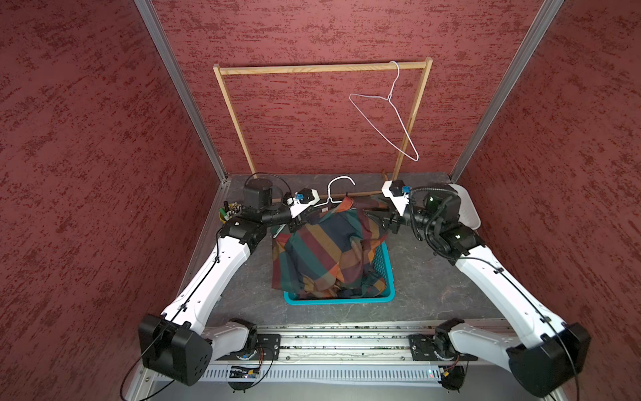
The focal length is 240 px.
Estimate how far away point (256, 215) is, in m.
0.57
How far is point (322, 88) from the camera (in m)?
0.91
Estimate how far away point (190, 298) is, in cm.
42.4
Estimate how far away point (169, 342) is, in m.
0.43
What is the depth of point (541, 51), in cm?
77.8
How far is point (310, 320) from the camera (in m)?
0.81
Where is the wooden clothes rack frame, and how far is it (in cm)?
(426, 62), 69.1 cm
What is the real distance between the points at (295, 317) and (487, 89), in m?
1.09
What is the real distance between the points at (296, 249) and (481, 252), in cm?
47.0
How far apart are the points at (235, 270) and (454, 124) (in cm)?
101.9
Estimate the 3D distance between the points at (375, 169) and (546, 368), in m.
0.95
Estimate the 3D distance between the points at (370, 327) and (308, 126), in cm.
81.3
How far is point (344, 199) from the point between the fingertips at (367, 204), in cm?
6.6
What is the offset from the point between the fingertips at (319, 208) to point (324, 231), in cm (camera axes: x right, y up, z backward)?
1.1, -7.0, -2.5
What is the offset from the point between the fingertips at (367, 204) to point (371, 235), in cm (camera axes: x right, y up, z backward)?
1.8, -9.4, -3.2
